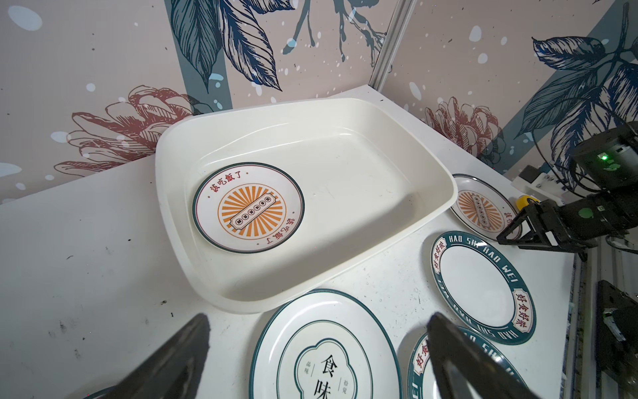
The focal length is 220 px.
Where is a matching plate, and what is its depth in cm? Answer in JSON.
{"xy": [324, 351], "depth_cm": 28.5}
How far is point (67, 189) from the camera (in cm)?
34.9
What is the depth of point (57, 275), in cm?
28.1
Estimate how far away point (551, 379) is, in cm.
32.8
